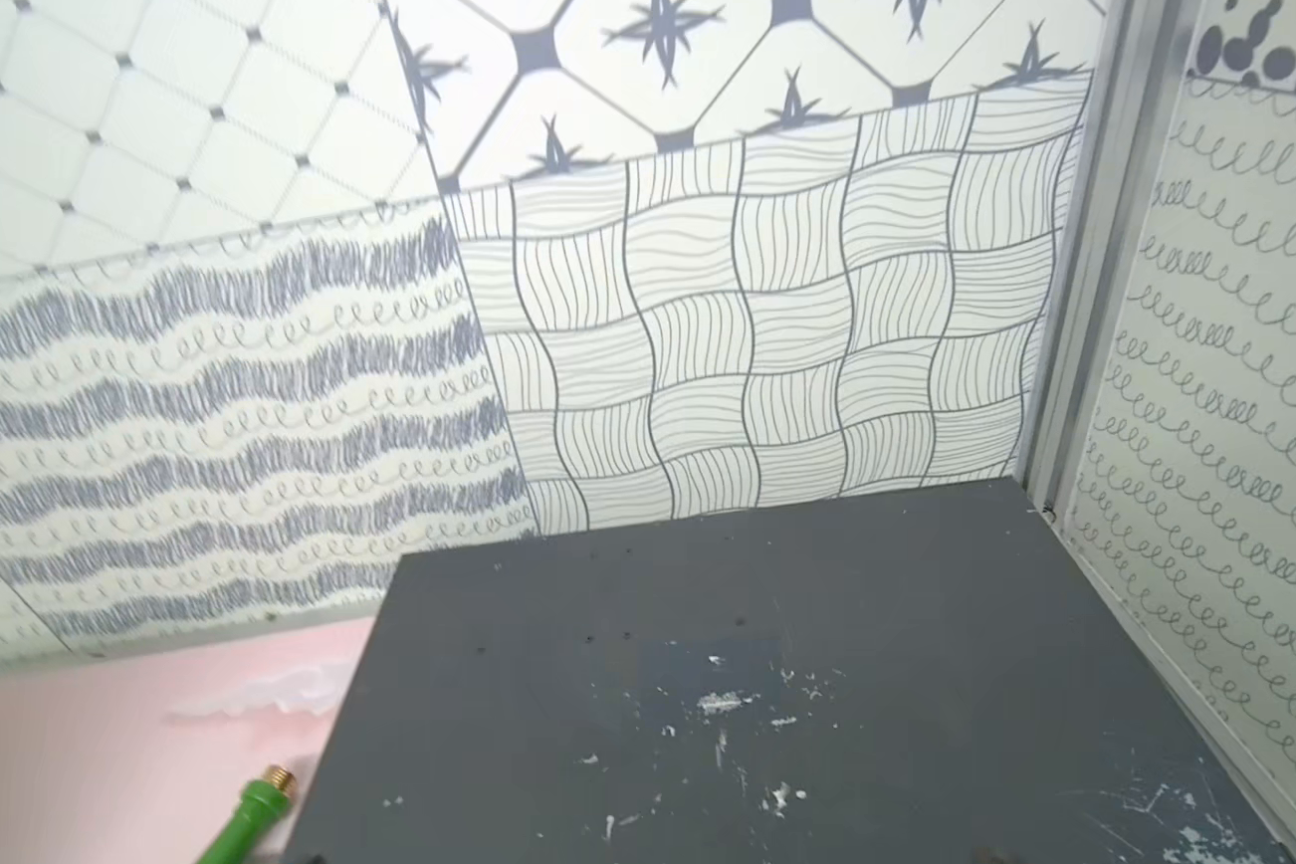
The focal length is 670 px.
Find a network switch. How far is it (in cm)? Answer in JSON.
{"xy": [730, 752], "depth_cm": 34.2}
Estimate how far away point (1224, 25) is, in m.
0.349
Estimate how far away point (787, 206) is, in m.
0.416
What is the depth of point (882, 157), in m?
0.406
